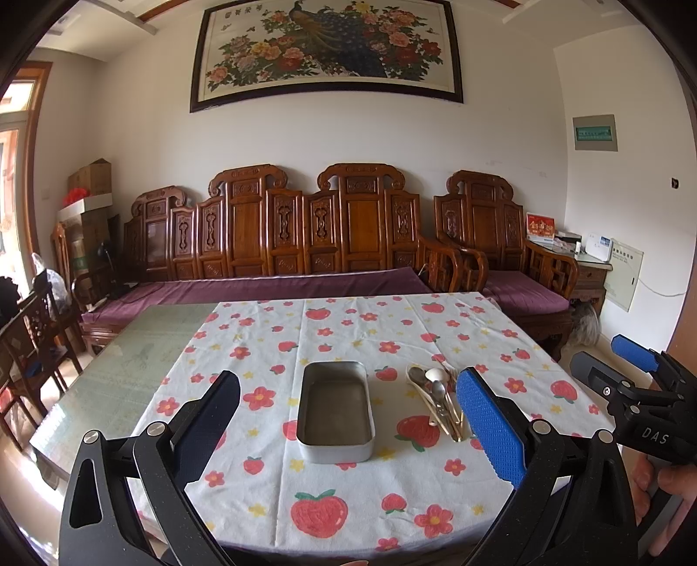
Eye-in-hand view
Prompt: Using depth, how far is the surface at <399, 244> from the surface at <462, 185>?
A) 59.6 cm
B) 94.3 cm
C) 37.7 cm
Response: A

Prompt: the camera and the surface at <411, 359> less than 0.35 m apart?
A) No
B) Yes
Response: A

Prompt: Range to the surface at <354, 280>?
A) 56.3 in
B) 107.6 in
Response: A

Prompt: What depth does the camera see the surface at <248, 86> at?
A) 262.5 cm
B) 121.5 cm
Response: B

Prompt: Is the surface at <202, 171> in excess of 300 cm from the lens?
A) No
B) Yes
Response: A

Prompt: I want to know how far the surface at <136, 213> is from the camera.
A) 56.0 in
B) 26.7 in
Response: A

